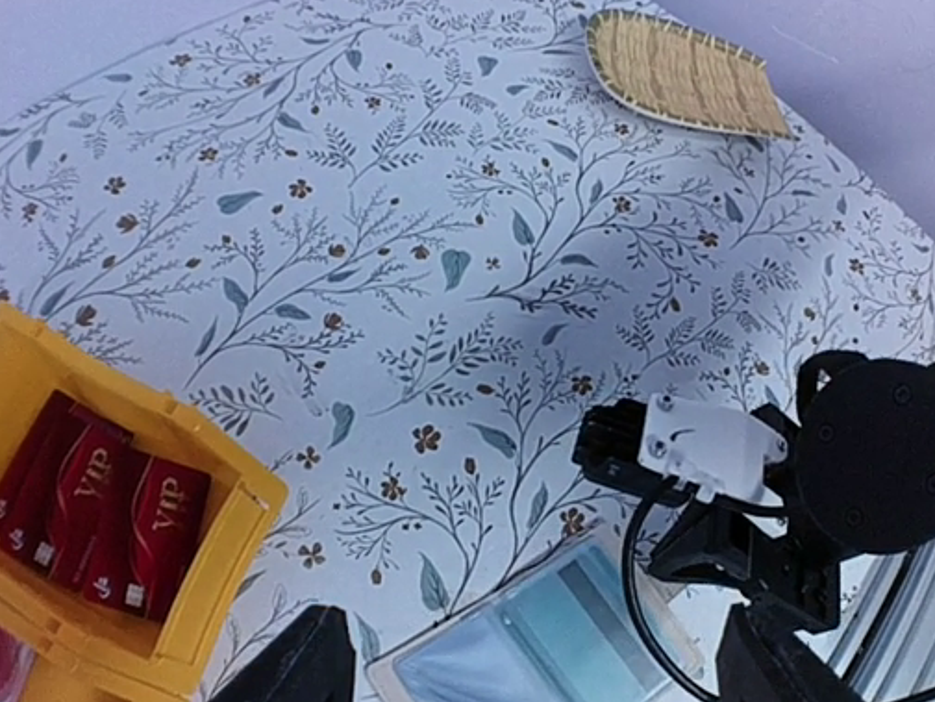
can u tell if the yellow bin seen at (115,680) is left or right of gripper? Left.
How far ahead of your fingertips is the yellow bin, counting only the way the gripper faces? 4.8 cm.
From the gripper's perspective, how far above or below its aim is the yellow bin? Down: 13.3 cm.
